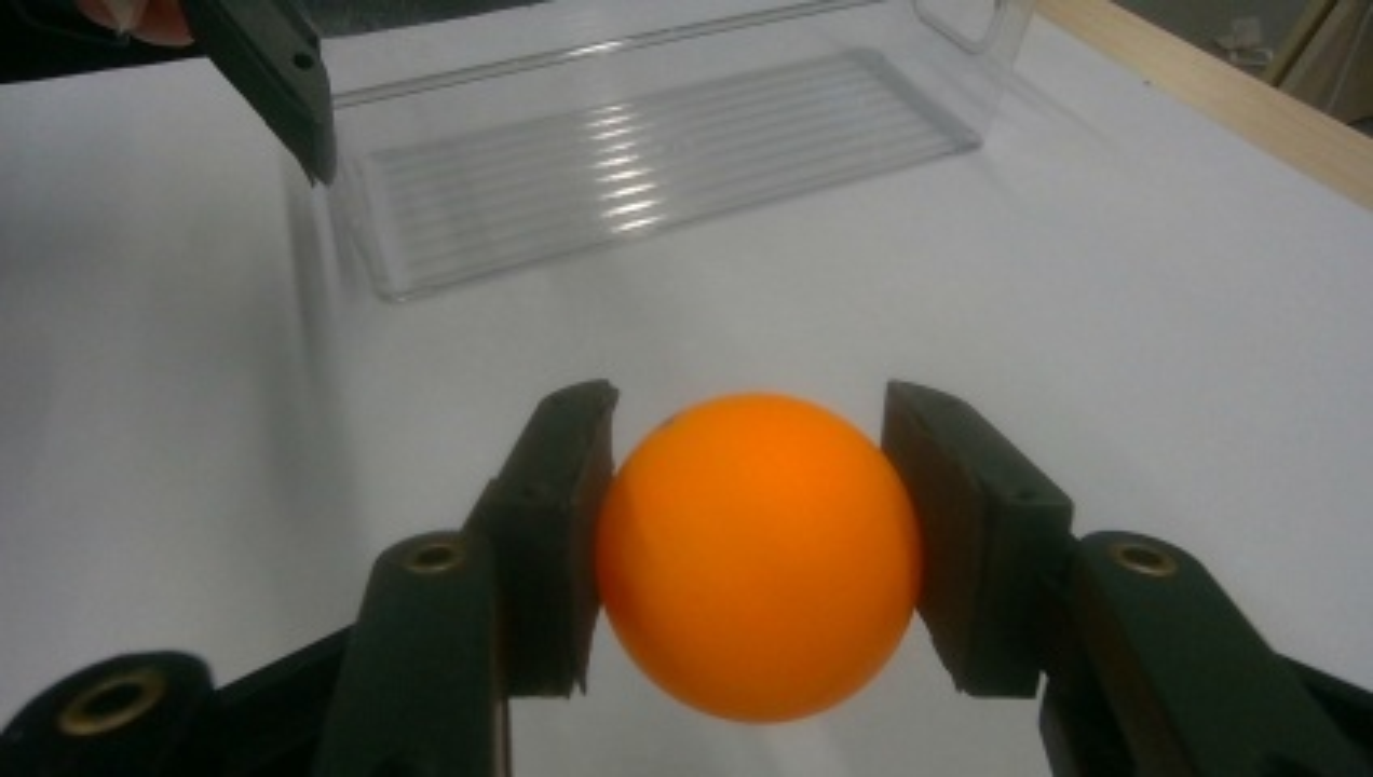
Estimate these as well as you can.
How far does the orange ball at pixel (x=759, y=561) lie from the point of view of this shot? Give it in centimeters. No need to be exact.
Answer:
about 6 cm
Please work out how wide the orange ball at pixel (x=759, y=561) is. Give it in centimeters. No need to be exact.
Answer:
about 3 cm
